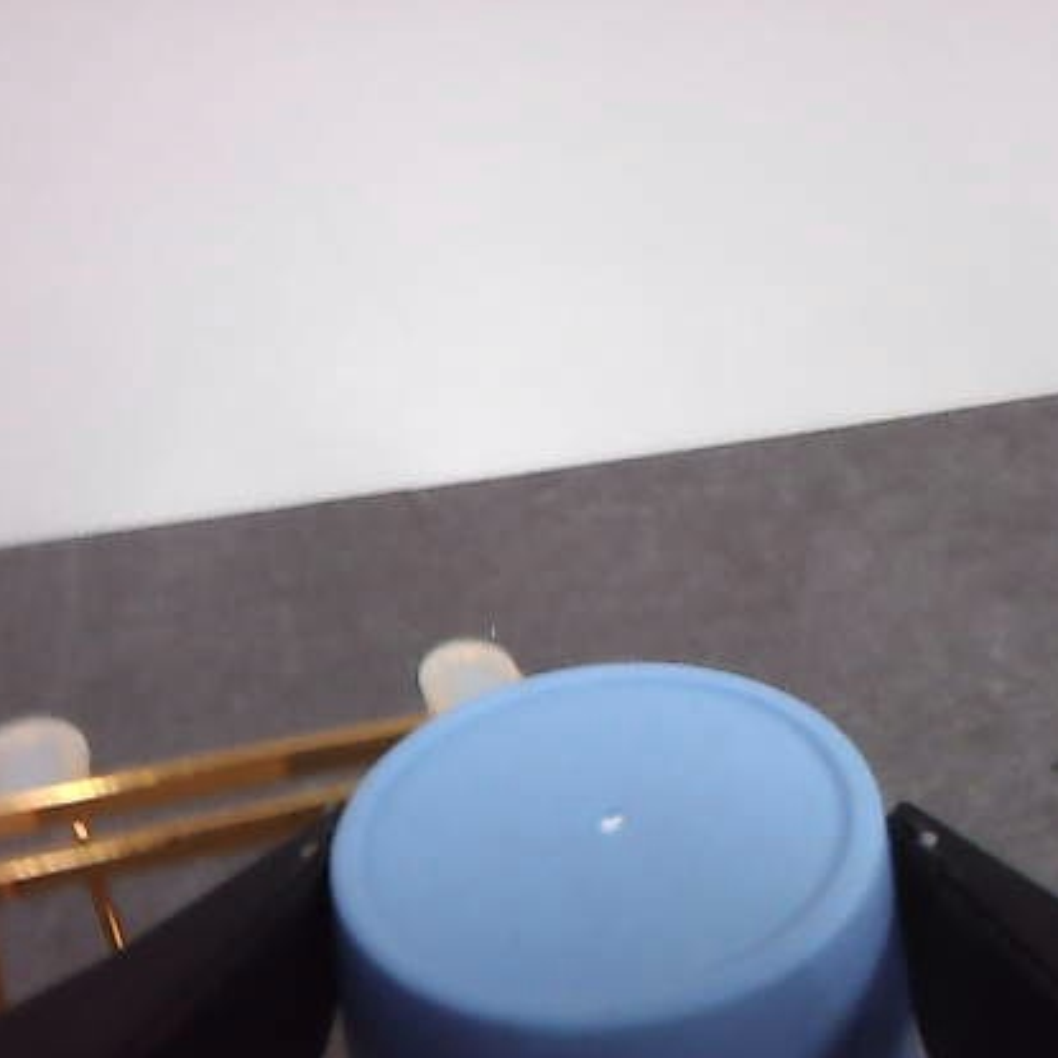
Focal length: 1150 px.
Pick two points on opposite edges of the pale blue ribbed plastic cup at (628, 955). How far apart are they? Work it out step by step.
Real size: about 5.2 cm
Endpoints: (343, 980), (897, 932)
Apparent size = sqrt((897 - 343)^2 + (980 - 932)^2) = 556 px
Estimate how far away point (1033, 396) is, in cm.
70.9
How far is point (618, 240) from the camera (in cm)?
56.4
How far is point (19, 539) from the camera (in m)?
0.542
